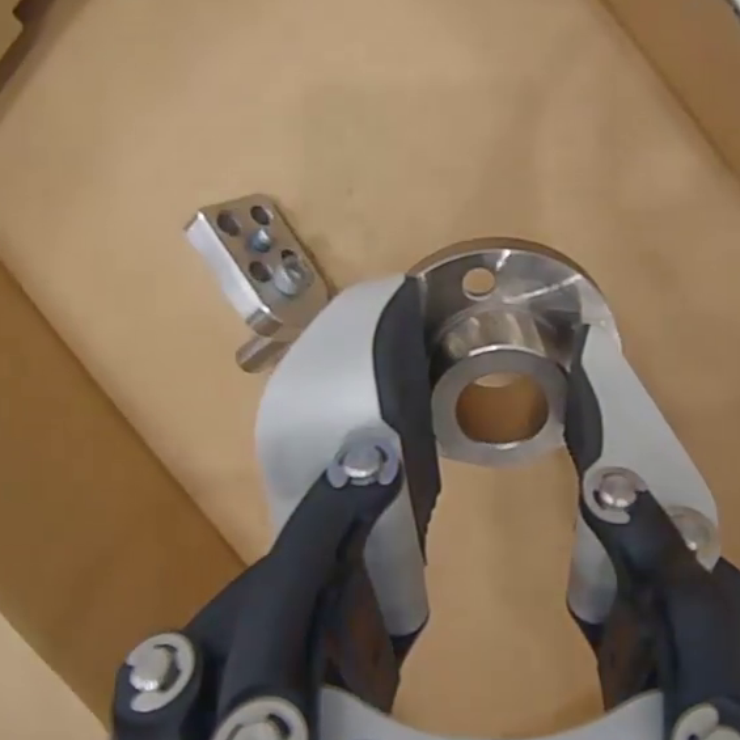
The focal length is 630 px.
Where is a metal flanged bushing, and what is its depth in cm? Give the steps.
Location: (507, 308)
Edges: (505, 240), (534, 457)
Apparent size = √((534 - 505)² + (457 - 240)²) = 219 px
Real size ≈ 4.7 cm
Distance from the camera = focal length · real size / apparent size = 630 · 4.7 / 219 = 13.5 cm
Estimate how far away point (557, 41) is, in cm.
14.9
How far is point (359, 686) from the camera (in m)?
0.081
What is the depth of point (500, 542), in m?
0.184
